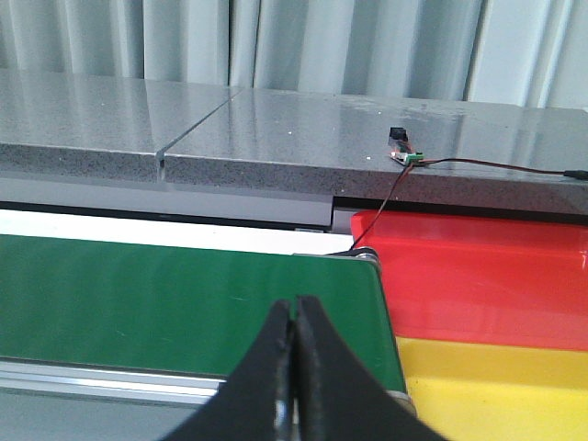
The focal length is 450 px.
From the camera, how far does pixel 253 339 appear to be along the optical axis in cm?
29.6

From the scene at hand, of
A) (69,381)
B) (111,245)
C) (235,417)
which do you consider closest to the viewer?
(235,417)

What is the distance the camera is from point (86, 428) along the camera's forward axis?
28.8 centimetres

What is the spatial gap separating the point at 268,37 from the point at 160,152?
0.654 metres

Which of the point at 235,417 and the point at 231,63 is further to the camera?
the point at 231,63

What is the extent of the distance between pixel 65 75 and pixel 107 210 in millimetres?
660

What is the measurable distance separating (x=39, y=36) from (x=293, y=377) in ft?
4.530

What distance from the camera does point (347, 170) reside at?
0.555 meters

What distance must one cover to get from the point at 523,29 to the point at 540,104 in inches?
7.16

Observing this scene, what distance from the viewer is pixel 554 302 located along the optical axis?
1.579ft

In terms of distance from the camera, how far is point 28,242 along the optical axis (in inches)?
15.56

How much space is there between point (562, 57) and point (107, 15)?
1.118m

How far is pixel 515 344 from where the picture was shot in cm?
36.0

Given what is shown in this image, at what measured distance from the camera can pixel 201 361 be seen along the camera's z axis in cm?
27.6

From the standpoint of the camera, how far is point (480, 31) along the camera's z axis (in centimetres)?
109.0

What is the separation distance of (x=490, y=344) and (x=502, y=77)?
935mm

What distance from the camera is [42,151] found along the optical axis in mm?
575

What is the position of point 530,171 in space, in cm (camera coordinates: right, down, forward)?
(30.7, -4.9, 58.5)

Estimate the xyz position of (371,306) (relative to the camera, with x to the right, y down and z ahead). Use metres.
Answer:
(0.059, 0.071, 0.334)

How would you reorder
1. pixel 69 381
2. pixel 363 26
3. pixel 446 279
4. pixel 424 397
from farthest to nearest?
1. pixel 363 26
2. pixel 446 279
3. pixel 424 397
4. pixel 69 381

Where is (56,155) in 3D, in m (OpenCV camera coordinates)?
(-0.296, -0.068, 0.576)

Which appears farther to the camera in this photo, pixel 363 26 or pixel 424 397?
pixel 363 26

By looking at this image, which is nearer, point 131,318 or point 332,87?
point 131,318
